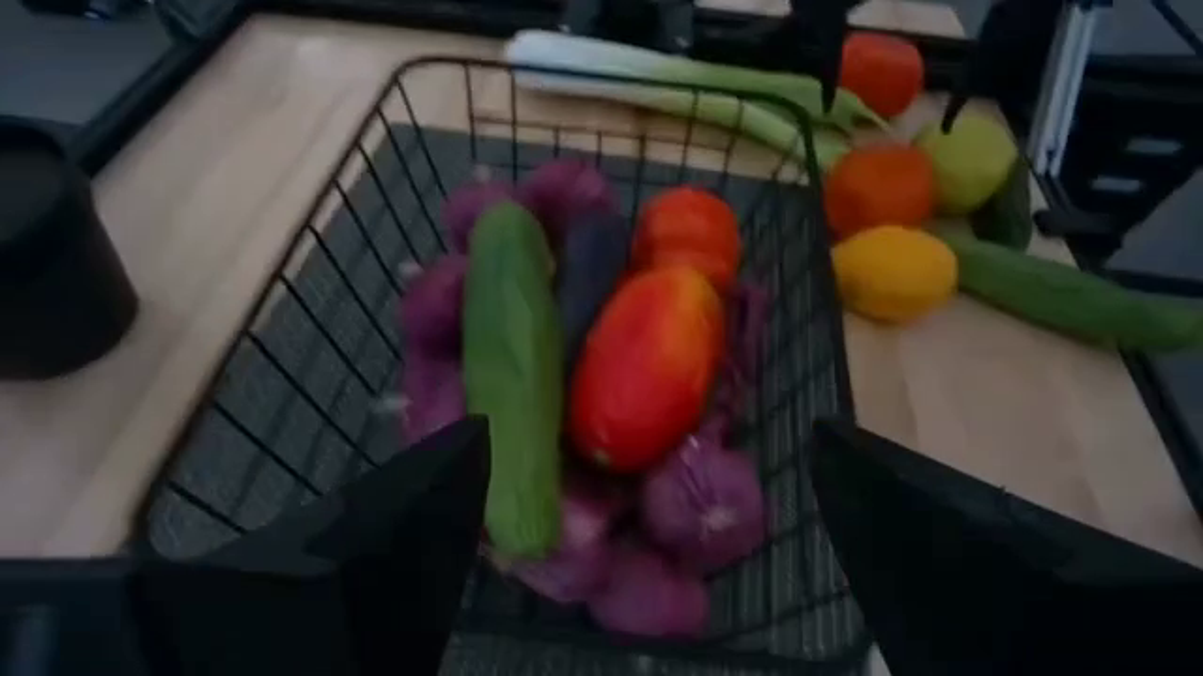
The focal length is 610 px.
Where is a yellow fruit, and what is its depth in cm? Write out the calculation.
Location: (895, 263)
Edge pixels: (894, 226), (894, 322)
Apparent span = 322 − 226 = 96 px
Physical span ≈ 6.0 cm
Distance from the camera = focal length × physical span / apparent span = 610 × 6.0 / 96 = 38.1 cm
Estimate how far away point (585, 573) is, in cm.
23.0
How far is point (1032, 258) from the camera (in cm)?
40.2
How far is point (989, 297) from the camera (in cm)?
41.2
